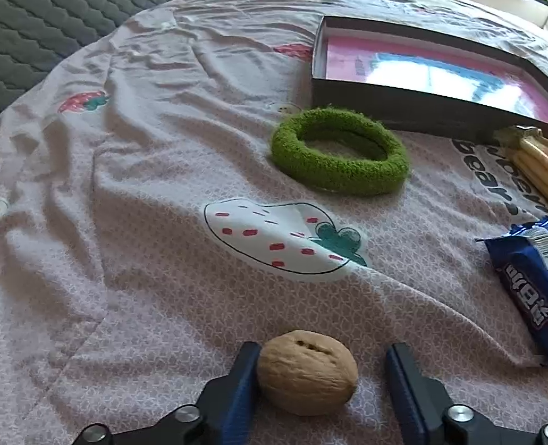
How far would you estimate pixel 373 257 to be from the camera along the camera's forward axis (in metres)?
0.14

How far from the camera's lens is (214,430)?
6.7 cm

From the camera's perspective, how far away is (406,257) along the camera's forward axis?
5.47 inches

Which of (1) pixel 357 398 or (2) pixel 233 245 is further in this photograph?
(2) pixel 233 245

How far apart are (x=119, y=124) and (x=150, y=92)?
0.206 feet

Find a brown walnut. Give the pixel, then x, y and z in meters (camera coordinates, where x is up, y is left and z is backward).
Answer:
(308, 372), at (-0.045, -0.010, -0.091)

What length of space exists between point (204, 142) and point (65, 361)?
0.15 m

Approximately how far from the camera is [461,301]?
12.1cm

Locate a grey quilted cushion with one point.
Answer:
[14,7]

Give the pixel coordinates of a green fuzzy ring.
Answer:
(338,153)

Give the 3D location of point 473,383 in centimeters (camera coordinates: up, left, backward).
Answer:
(-5.9, -7.3, -9.5)

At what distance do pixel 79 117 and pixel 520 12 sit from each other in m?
3.14

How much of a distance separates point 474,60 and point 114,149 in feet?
1.45

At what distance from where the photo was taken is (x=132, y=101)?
263mm

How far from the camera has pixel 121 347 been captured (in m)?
0.11

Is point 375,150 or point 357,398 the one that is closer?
point 357,398

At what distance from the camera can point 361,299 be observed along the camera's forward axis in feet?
0.39

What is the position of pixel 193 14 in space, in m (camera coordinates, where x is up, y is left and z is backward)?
(0.382, 0.162, -0.504)

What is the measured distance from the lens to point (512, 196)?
0.17m
